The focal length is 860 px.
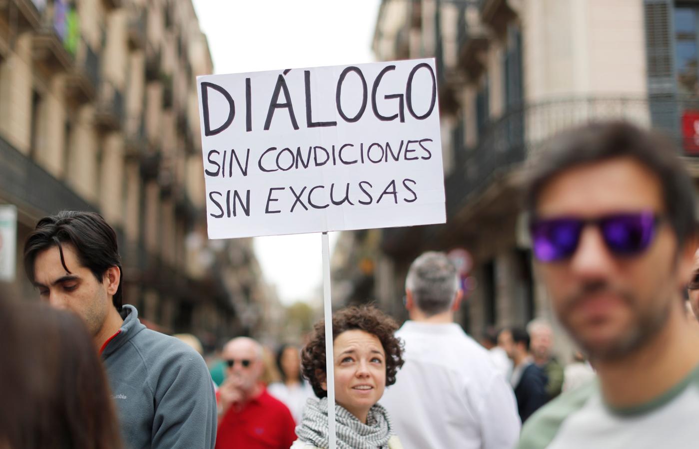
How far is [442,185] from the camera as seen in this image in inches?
148

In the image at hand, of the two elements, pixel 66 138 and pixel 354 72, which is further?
pixel 66 138

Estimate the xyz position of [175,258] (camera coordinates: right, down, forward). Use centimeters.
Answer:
(-768, 149, 3803)

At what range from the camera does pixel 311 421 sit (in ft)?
12.0

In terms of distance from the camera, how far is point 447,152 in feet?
87.1

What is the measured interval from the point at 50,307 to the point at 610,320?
1.09m

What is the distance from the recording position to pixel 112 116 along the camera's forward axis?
22828mm

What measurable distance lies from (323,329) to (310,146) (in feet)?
2.84

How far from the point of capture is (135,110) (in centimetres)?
2812

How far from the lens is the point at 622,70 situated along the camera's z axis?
1530 cm

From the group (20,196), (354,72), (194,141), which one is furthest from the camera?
(194,141)

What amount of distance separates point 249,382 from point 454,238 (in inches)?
686

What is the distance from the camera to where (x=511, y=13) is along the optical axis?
704 inches

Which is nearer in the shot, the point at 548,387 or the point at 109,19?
the point at 548,387

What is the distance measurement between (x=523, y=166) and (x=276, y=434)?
10646 millimetres

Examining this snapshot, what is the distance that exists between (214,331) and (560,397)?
175 ft

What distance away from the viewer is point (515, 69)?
1761cm

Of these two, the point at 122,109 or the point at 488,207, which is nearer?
the point at 488,207

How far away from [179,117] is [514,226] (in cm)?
2336

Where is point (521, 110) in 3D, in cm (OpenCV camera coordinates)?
(316, -210, 1583)

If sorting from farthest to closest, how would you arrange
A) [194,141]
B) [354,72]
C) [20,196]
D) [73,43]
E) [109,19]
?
[194,141] > [109,19] > [73,43] > [20,196] > [354,72]

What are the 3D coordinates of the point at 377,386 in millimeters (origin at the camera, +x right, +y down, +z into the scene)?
(125, 714, 3793)

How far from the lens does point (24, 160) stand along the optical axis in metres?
16.8
